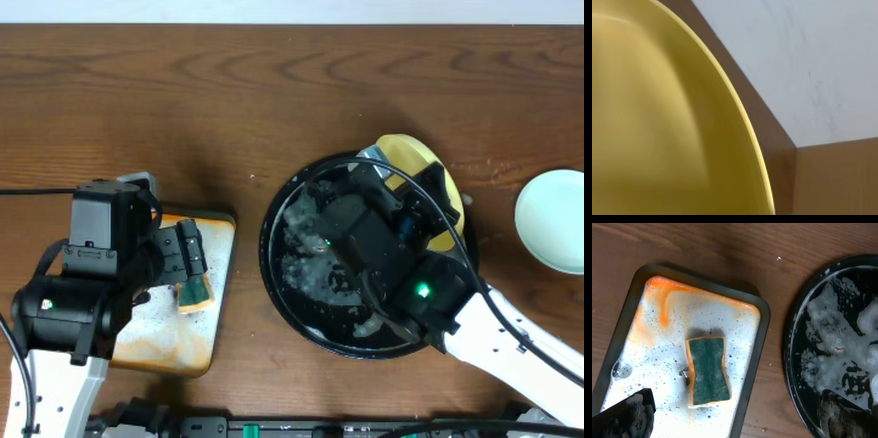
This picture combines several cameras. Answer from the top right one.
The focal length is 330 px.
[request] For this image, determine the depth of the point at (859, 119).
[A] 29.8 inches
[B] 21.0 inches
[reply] [A]
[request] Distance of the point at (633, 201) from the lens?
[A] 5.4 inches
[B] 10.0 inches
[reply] [A]
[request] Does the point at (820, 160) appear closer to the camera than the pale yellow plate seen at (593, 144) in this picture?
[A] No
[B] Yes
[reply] [A]
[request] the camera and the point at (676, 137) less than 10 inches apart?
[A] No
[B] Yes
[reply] [B]
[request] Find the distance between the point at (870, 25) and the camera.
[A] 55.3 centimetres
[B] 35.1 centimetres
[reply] [A]
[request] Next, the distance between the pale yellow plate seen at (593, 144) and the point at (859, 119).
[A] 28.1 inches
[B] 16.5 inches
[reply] [A]
